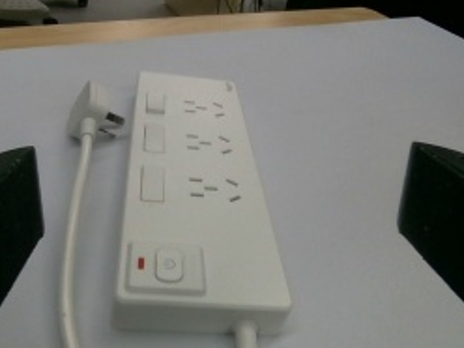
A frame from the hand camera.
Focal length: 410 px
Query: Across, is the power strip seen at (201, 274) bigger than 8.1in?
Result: No.
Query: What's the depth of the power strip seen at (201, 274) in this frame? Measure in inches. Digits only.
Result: 7.9
